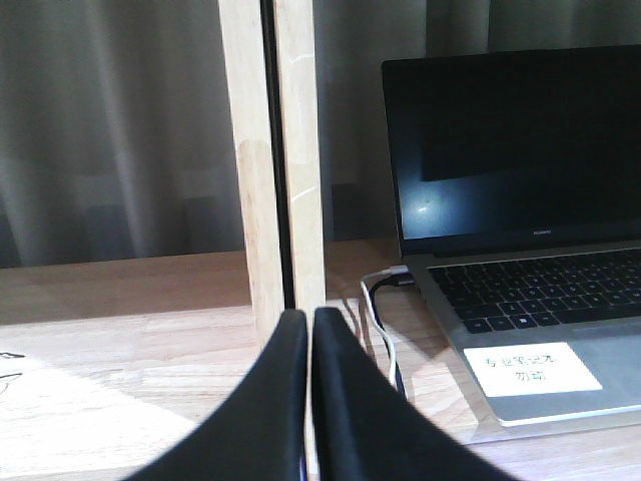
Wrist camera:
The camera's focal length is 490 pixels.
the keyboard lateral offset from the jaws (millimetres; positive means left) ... -243
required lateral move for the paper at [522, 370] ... right
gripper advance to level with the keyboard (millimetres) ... 276
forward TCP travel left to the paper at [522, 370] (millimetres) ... 177
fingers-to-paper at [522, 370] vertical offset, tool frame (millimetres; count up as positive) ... -152
